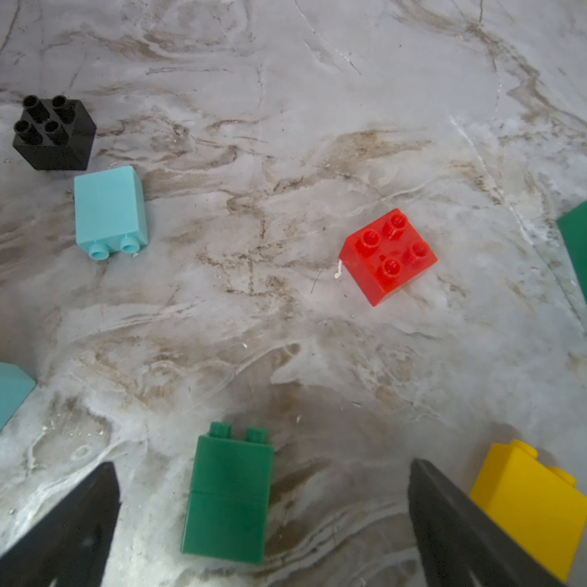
1. If the image were mistakenly rotated a full 360 degrees, which side of centre would the black brick at pixel (x=55, y=134) land on, right or left?
left
2. To start with the leftmost of the two items in the image, which should the arm pick up, the red brick at pixel (x=387, y=257) or the yellow brick at pixel (x=530, y=503)?
the red brick
3. Would the left-right distance between the loose light-blue brick at pixel (x=110, y=210) and the red brick at pixel (x=387, y=257) start shrinking if the loose light-blue brick at pixel (x=110, y=210) rolled toward the right of the picture?
yes
4. Is it wrong to say that the black brick at pixel (x=55, y=134) sits right of the yellow brick at pixel (x=530, y=503) from the camera's point of view?
yes
5. After turning this image 90 degrees to the left, is the loose light-blue brick at pixel (x=110, y=210) in the bottom or top half?
bottom
